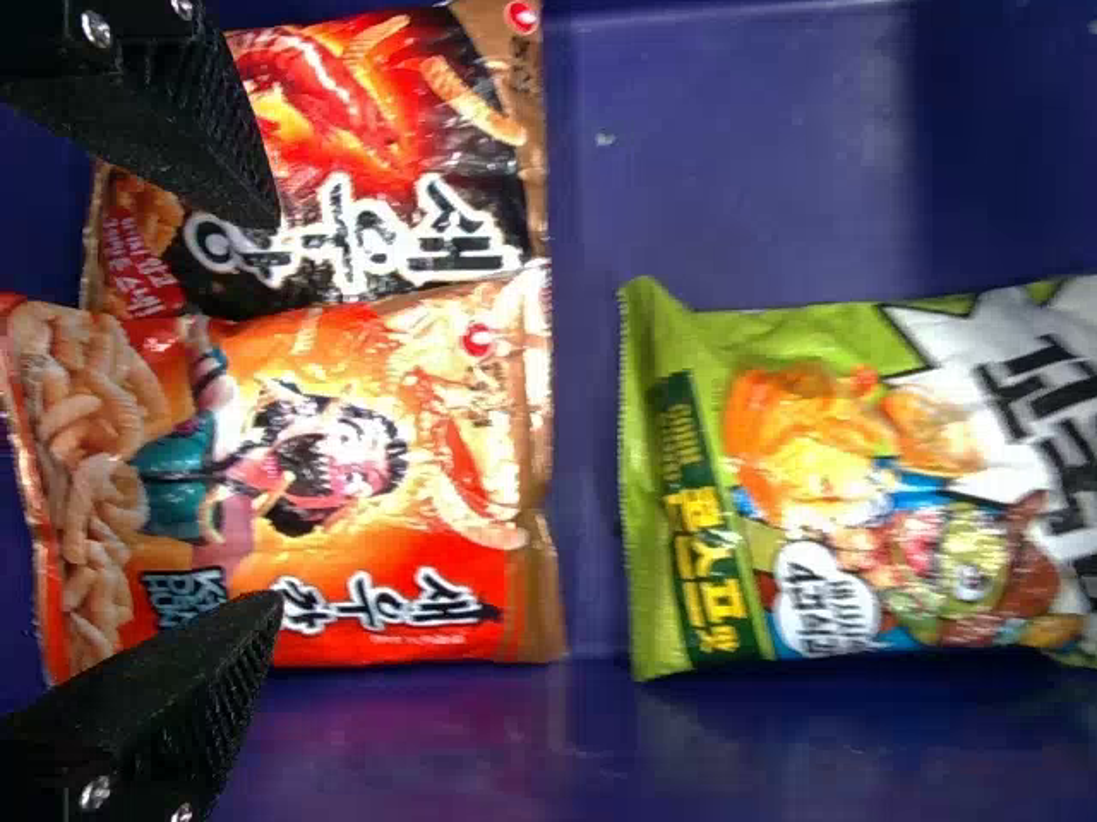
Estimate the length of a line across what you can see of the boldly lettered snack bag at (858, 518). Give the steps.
Real size ≈ 14.3 cm
Opposite edges: (858, 304), (859, 652)
Apparent size = √((859 − 858)² + (652 − 304)²) = 348 px
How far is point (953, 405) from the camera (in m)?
0.262
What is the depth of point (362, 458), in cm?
26.2
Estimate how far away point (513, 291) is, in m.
0.270
